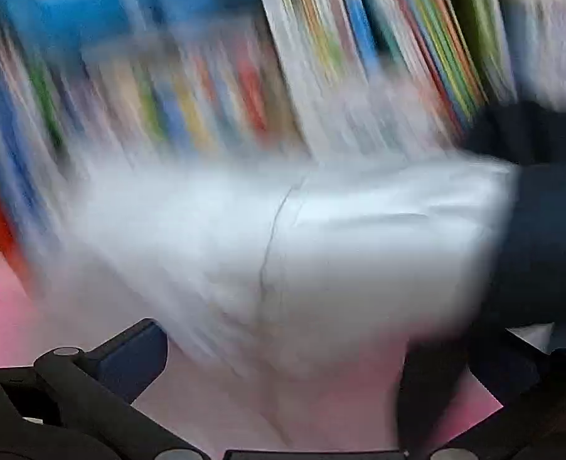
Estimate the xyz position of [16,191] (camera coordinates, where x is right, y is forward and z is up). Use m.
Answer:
(-0.349, 0.543, 0.046)

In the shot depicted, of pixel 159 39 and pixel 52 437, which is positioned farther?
pixel 159 39

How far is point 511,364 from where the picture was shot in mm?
98

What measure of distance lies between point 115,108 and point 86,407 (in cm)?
49.8

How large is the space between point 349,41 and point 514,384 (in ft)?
1.461

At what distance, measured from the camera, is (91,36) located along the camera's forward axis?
485 millimetres

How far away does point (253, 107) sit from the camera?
49.5cm

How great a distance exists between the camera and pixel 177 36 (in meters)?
0.479

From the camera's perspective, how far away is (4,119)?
515mm

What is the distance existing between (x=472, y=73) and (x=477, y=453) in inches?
18.94

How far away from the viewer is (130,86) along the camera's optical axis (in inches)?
19.76

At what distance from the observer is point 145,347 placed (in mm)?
120

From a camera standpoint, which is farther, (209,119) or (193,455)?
(209,119)

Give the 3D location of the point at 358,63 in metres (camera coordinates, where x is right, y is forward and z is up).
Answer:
(0.079, 0.477, 0.178)

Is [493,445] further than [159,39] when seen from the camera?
No

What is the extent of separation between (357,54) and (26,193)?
440 millimetres

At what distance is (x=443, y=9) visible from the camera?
1.461 feet

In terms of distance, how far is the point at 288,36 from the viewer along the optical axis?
47.7cm

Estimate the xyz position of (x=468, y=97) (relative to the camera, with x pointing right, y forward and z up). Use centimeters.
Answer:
(19.7, 46.3, 14.2)

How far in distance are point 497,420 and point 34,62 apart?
0.598 meters

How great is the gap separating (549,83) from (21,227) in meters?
0.655
